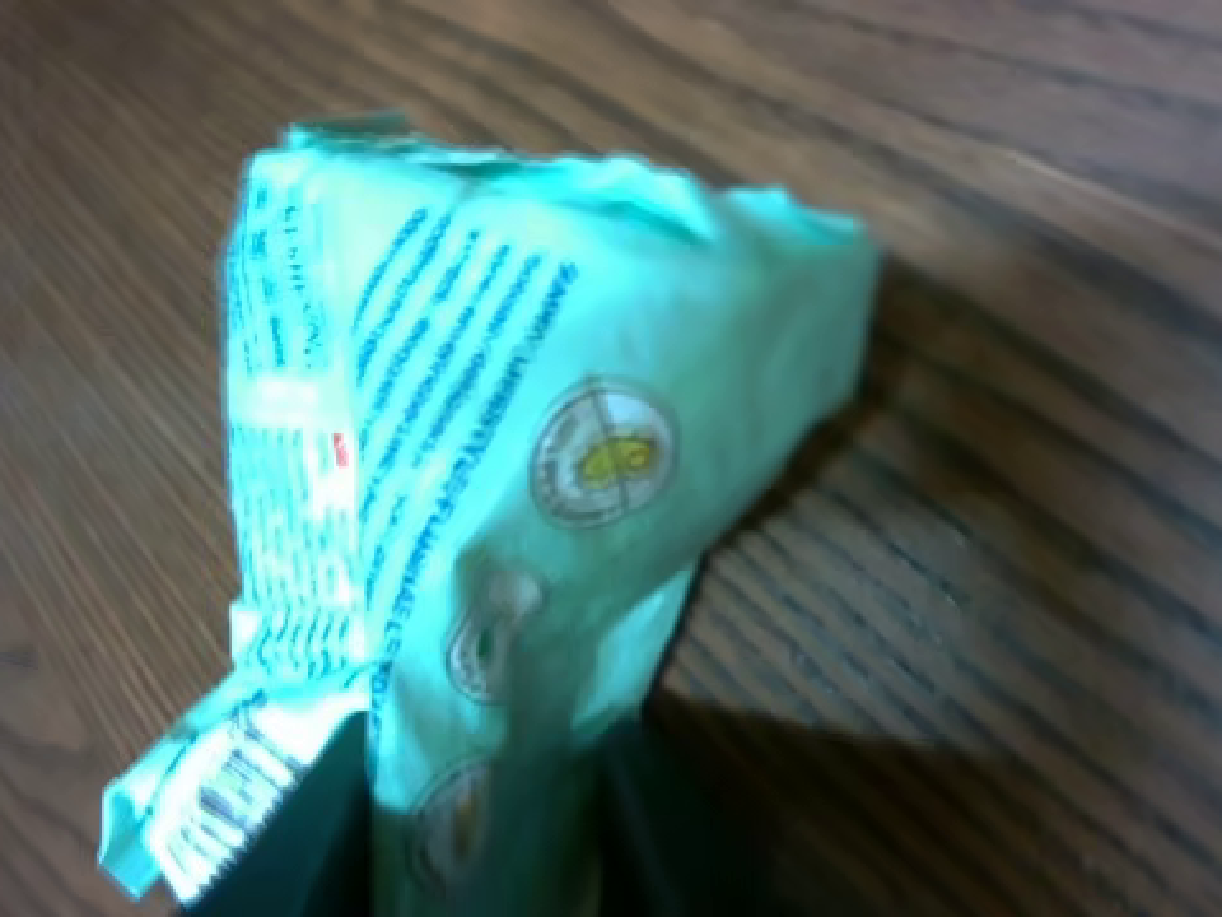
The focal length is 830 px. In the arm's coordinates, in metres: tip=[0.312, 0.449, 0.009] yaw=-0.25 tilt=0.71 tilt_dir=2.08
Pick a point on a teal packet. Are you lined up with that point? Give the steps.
Teal packet: pixel (546, 340)
Where the gripper would land, going straight down: (517, 758)
Offset right in the picture: about 0.018 m
Offset up in the picture: about 0.043 m
Picture right, in the arm's axes = (cos(yaw), sin(yaw)) = (cos(-0.25), sin(-0.25)) = (0.969, -0.247)
Picture up, in the arm's axes = (-sin(yaw), cos(yaw)) = (0.247, 0.969)
Move = offset right * picture right + offset up * picture up = 0.018 * (0.969, -0.247) + 0.043 * (0.247, 0.969) = (0.028, 0.037) m
New position = tip + move = (0.312, 0.449) + (0.028, 0.037) = (0.340, 0.486) m
Length of the move = sqrt(0.028^2 + 0.037^2) = 0.046 m
Lined up (within 0.02 m)? 0.046 >= 0.02, so no
